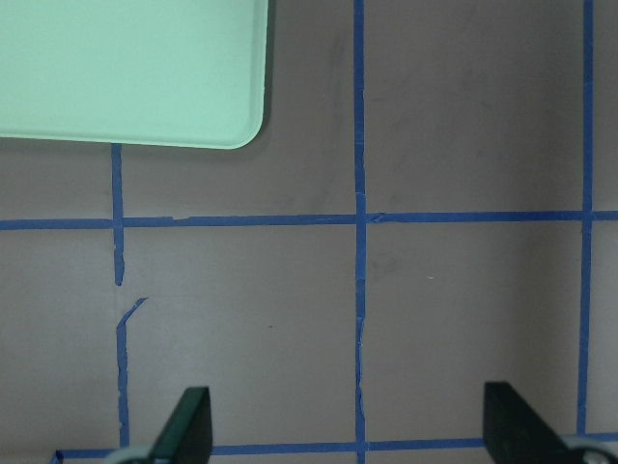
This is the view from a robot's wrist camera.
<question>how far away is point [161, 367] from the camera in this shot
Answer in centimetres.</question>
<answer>It's about 45.7 centimetres away.</answer>
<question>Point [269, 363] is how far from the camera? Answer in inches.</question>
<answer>Roughly 18.1 inches from the viewpoint.</answer>
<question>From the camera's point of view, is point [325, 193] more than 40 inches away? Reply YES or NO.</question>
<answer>NO</answer>
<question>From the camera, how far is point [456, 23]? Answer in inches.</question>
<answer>I'd estimate 17.9 inches.</answer>
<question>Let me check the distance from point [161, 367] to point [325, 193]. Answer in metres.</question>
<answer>approx 0.244 metres</answer>
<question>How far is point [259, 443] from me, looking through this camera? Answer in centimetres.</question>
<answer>Point [259, 443] sits about 46.3 centimetres away.</answer>
